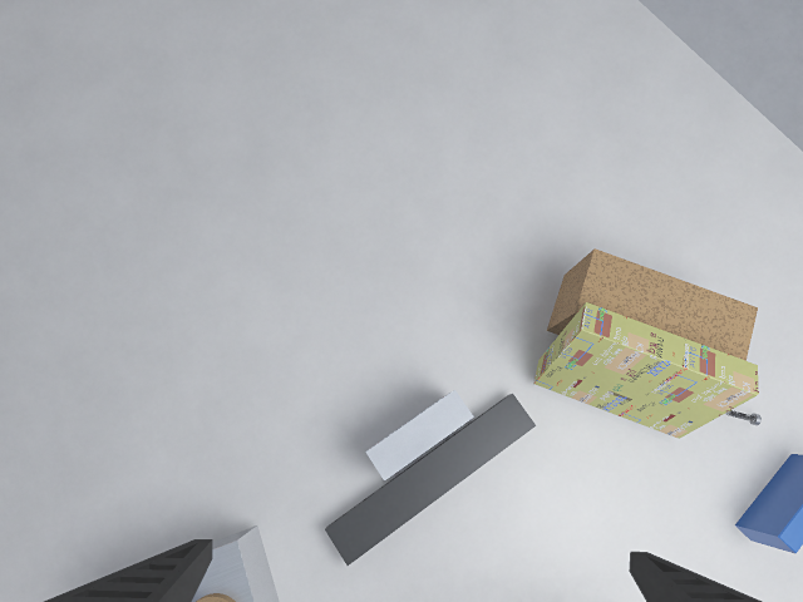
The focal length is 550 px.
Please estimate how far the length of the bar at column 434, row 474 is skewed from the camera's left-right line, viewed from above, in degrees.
35°
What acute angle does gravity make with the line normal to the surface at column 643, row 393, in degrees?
70°
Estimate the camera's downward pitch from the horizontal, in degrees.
76°
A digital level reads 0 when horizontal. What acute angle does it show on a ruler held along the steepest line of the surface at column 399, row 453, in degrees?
0°
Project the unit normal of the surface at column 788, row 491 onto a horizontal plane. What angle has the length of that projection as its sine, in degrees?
90°
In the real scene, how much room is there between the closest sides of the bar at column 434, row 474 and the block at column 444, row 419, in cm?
0.5 centimeters
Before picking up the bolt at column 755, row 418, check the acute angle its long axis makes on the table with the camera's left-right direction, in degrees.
14°
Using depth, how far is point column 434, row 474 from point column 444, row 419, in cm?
5.5 centimeters
